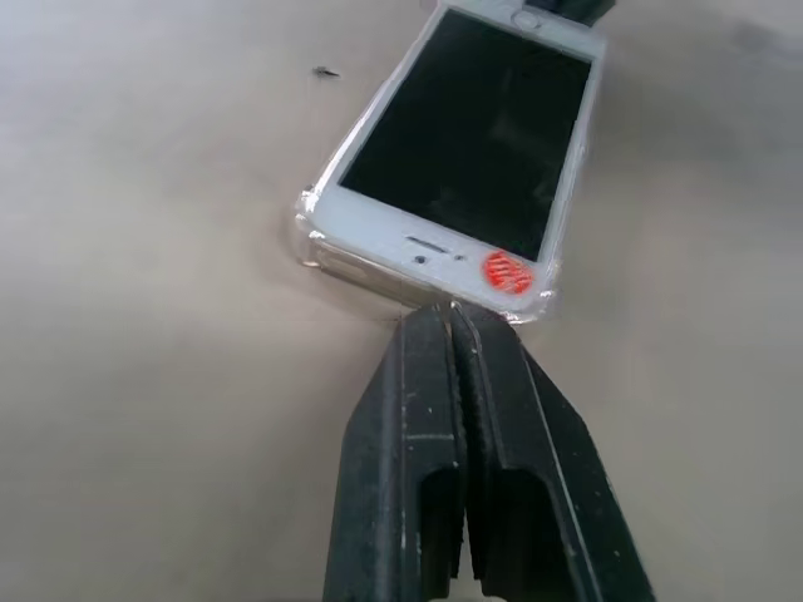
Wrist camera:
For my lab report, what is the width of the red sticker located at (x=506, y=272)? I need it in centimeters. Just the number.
1
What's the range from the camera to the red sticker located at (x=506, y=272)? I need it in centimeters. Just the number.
11
